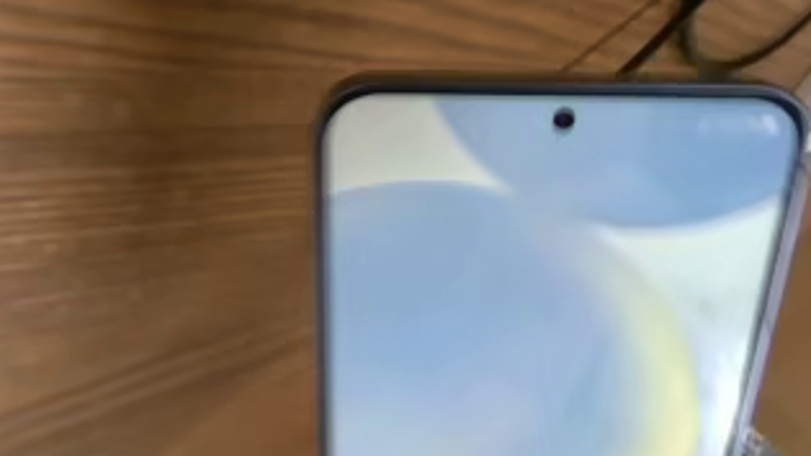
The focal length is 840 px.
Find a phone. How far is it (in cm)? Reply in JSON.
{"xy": [559, 217], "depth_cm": 13.0}
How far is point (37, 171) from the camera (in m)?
0.189
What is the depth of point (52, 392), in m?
0.255
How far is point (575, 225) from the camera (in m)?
0.131
